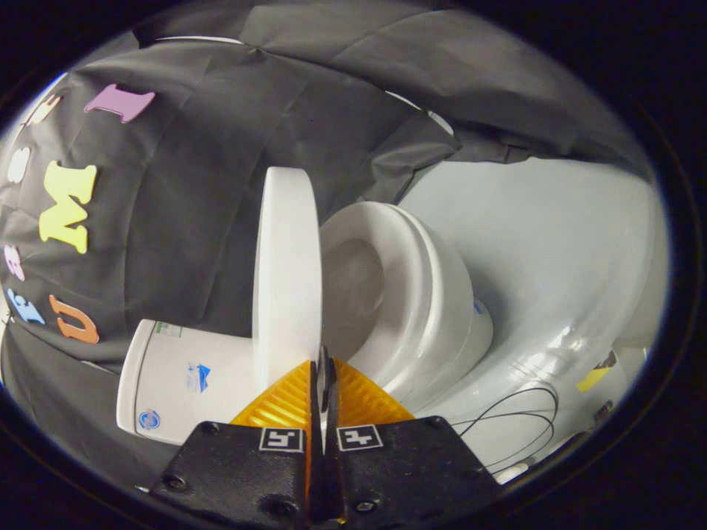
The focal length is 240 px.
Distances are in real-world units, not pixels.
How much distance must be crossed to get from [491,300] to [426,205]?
1.691ft

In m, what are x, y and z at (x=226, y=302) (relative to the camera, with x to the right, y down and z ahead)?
(-0.598, 0.205, 1.000)

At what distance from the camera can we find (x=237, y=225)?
2.854ft

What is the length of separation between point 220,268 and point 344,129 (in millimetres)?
857

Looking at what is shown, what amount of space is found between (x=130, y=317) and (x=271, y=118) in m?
1.214

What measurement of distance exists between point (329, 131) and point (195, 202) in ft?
2.040

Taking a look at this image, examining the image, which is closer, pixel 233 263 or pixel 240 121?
pixel 240 121

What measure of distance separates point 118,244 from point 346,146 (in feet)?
3.516

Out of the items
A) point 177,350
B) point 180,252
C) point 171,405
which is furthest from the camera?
point 180,252

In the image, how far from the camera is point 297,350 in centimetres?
12.8

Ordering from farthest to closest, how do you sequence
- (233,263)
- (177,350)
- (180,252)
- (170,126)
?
1. (233,263)
2. (180,252)
3. (170,126)
4. (177,350)

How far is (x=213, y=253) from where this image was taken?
0.864 m

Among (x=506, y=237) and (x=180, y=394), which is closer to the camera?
(x=180, y=394)

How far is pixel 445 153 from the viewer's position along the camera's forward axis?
815 mm

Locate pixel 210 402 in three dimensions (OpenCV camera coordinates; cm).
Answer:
(-27.4, 32.1, 33.0)

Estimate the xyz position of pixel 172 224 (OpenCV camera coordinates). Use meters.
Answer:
(-0.689, -0.185, 0.708)

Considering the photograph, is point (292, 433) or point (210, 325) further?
point (210, 325)

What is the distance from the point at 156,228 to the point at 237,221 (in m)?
0.348

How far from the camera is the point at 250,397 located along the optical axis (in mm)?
394

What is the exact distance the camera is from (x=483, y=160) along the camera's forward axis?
63.2 cm

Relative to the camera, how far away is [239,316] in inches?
42.35

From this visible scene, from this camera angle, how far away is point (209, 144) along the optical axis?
643 millimetres

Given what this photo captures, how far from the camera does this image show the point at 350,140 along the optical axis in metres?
0.865
